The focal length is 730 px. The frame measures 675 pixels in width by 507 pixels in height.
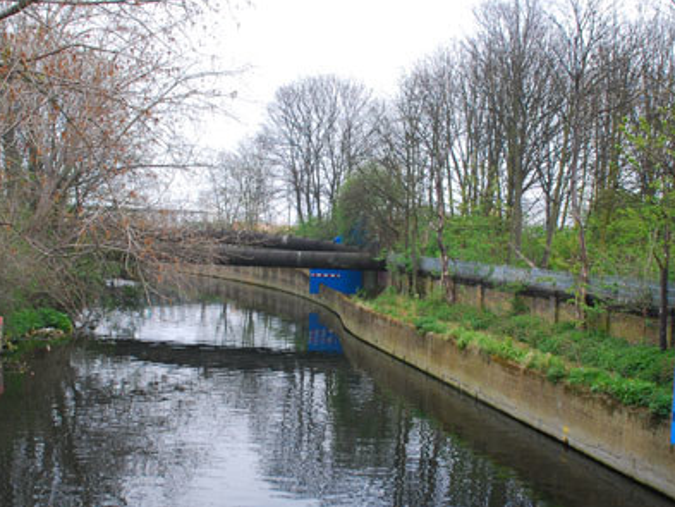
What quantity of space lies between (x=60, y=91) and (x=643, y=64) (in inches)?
695

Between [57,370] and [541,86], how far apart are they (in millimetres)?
17234

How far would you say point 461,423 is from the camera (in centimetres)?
1561

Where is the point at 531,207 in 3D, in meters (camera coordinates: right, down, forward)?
(7.95, -1.90, 29.54)

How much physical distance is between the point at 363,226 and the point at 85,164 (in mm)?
30756

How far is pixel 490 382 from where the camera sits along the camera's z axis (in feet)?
56.5

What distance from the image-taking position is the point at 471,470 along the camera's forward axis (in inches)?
481

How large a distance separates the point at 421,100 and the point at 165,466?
19.5 m

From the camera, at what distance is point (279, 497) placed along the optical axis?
10.7 meters

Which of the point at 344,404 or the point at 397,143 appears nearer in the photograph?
the point at 344,404

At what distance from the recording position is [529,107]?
25.1 metres

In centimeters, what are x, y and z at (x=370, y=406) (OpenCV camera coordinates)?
(78, 361, 1716)

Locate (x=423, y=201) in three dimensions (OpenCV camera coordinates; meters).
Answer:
(3.58, -2.14, 30.21)

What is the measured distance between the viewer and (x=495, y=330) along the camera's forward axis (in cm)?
1903

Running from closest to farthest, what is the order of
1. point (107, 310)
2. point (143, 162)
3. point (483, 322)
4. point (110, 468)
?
1. point (143, 162)
2. point (110, 468)
3. point (483, 322)
4. point (107, 310)

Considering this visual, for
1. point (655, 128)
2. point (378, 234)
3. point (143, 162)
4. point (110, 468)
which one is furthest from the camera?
point (378, 234)

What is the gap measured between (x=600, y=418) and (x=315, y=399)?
7.38 m

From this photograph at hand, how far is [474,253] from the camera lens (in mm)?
24995

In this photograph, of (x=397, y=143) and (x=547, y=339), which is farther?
(x=397, y=143)

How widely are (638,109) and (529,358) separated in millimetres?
9606

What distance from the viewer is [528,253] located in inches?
1062

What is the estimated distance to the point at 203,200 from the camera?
18.5 metres

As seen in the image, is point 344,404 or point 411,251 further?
point 411,251
